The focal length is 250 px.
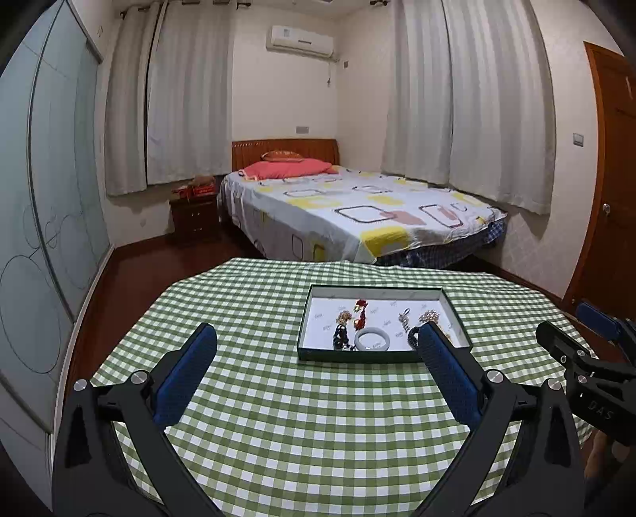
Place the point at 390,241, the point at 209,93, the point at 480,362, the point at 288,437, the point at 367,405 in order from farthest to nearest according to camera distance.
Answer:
the point at 209,93, the point at 390,241, the point at 480,362, the point at 367,405, the point at 288,437

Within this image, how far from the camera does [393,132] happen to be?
211.2 centimetres

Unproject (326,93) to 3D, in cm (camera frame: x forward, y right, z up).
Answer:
(269.0, 10.2, 213.2)

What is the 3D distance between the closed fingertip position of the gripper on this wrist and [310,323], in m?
0.398

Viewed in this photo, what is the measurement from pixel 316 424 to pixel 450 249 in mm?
1094

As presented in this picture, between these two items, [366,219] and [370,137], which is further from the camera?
[370,137]

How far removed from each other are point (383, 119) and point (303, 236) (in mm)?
2000

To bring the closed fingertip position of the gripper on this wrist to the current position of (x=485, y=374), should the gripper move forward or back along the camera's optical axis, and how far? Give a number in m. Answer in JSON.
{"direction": "back", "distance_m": 0.065}

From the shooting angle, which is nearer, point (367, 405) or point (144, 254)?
point (367, 405)

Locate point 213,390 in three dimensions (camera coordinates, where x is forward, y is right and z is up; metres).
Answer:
(0.342, -0.178, -0.225)

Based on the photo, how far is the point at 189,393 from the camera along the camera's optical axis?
79 millimetres

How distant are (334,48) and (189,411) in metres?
3.662

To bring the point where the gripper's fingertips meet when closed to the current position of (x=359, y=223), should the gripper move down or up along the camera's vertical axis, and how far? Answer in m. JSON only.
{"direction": "up", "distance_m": 0.162}

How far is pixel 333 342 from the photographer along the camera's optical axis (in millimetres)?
455

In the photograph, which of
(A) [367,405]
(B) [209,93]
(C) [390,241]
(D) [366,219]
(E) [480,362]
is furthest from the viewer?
(B) [209,93]

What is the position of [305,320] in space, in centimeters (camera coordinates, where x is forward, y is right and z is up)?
(48.7, -2.8, -12.9)

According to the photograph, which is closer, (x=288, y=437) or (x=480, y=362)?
(x=288, y=437)

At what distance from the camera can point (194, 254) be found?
200.8cm

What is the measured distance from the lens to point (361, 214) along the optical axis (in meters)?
1.016

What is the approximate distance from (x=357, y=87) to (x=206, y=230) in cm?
238.1

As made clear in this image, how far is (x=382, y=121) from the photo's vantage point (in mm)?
2310

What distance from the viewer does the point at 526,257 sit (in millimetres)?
1381

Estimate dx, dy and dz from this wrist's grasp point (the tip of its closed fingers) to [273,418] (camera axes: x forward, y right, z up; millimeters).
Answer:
(176, -67, -208)

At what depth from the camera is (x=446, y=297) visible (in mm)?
532

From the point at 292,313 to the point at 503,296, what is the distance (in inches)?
24.05

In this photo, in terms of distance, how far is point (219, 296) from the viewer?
23.59 inches

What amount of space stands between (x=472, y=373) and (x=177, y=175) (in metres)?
2.620
